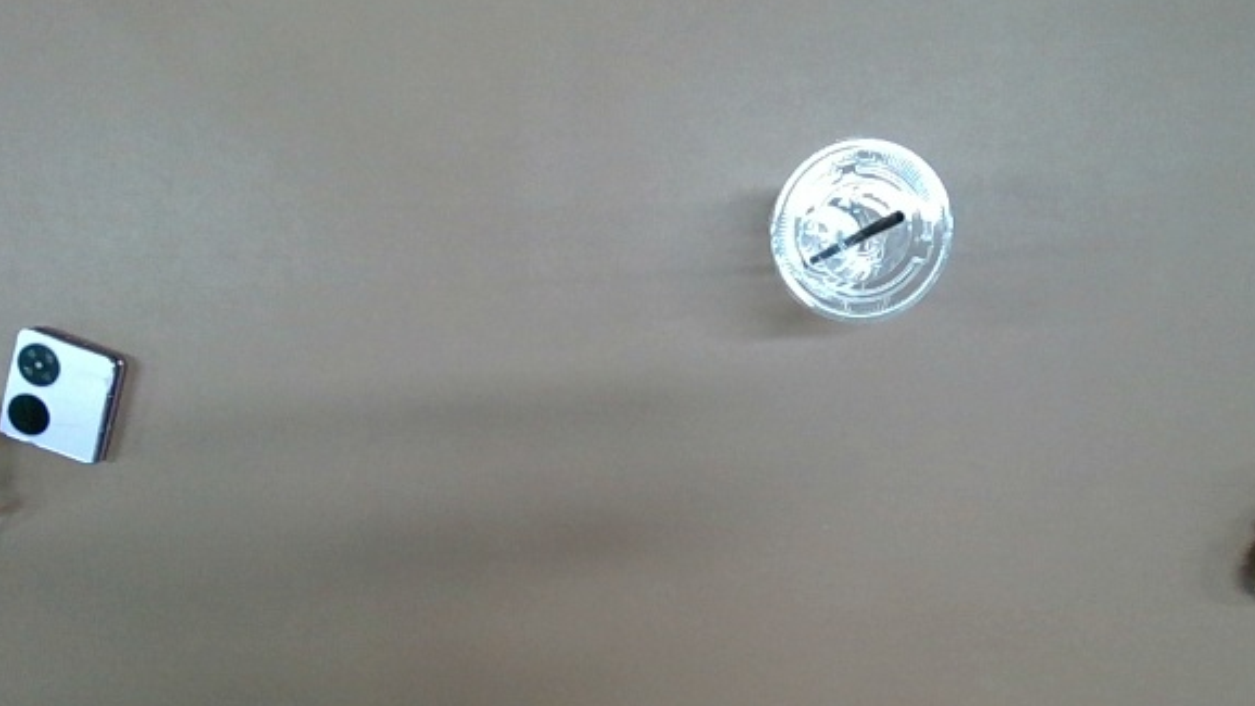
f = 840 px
Prompt: Before I do anything, I need to know how wide the phone at (x=64, y=385) is. Measure in cm. Round it. Say it as you would aloud.
Response: eight centimetres

